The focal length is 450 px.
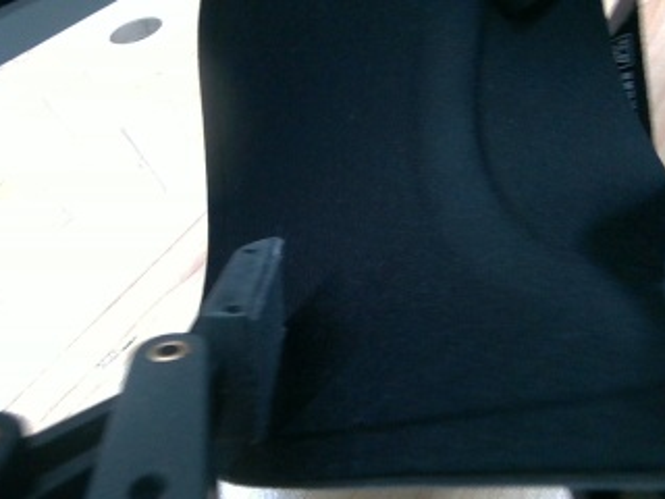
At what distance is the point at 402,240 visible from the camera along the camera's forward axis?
123 millimetres

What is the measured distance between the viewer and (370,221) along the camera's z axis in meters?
0.137

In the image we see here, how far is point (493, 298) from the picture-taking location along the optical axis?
0.095 meters

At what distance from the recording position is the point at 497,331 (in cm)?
9.0

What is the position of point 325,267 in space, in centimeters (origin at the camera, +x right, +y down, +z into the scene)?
(-0.2, 0.5, 13.3)

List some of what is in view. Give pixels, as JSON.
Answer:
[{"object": "table", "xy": [42, 208]}]

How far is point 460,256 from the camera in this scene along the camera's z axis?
0.354 ft

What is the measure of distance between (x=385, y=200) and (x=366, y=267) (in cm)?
2.8

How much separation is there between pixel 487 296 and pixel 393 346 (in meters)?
0.022

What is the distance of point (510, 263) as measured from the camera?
0.340ft

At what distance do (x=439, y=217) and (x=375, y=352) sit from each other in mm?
45

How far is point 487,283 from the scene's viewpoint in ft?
0.323

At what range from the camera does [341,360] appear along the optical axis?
9.6cm

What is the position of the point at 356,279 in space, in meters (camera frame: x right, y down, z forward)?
(0.006, 0.008, 0.122)

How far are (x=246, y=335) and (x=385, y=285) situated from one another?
5.2 cm
